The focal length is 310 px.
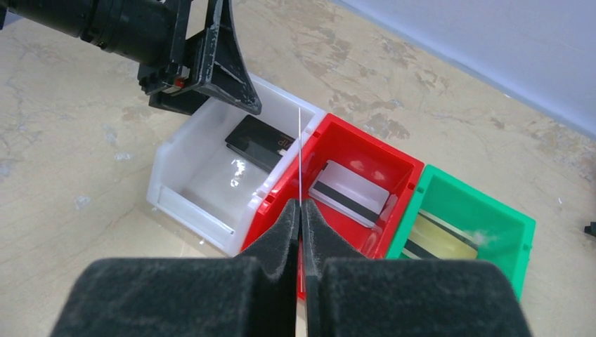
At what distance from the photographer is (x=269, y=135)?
1.283ft

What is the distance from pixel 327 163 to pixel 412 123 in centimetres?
15.2

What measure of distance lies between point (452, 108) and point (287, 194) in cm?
31.9

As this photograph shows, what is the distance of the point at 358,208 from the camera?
376 mm

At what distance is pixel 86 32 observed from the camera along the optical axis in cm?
23.3

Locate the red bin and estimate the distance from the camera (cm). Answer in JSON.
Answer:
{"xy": [380, 147], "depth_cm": 32.5}

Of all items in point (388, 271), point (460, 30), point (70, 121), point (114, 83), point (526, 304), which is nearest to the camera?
point (388, 271)

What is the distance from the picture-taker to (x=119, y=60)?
1.502 feet

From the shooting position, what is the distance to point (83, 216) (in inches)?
13.56

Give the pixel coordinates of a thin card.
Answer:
[299, 150]

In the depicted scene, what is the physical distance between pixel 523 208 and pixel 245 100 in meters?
0.38

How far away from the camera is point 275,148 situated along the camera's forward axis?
0.39m

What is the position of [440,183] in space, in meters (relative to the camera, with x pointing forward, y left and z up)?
(0.321, -0.144, -0.010)

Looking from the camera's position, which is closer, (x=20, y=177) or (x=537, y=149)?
(x=20, y=177)

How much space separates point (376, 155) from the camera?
339mm

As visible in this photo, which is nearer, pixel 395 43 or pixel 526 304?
pixel 526 304

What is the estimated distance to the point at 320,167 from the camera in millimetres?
384

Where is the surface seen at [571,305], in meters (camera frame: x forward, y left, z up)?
(0.344, -0.305, -0.150)

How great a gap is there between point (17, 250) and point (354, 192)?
14.93 inches
